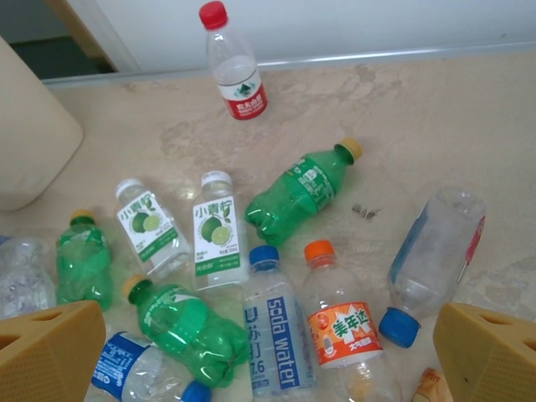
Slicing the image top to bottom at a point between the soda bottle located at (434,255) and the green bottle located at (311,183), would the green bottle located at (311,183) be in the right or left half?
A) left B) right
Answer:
A) left
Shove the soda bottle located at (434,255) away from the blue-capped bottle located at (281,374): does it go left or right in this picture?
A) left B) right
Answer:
B) right
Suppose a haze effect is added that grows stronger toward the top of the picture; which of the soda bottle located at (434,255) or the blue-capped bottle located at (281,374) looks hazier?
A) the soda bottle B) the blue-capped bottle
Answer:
A) the soda bottle
